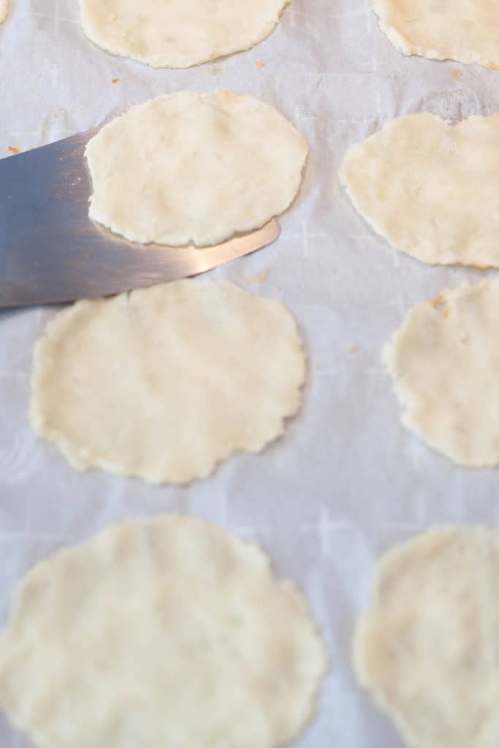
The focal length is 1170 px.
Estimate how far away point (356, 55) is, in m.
0.426
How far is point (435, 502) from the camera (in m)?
0.339
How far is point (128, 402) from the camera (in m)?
0.350
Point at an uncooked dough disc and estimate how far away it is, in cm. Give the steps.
Pixel: (167, 380)
Edges: (33, 400), (305, 357)
Size in the image = √((305 - 33)² + (400 - 357)²) = 275 px
Real size ≈ 8.3 cm
Depth = focal length · real size / size in the image = 1170 · 8.3 / 275 = 35.3 cm
